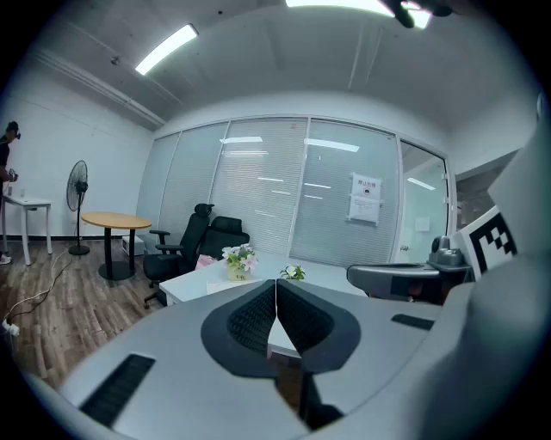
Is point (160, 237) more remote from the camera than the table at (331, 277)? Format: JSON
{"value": true}
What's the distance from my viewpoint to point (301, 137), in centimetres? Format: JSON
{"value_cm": 135}
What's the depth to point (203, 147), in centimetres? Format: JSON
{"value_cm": 165}
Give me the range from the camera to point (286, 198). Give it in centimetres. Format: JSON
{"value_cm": 134}
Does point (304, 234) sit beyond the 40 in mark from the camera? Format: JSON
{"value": true}
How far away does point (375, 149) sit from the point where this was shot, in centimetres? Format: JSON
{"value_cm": 117}
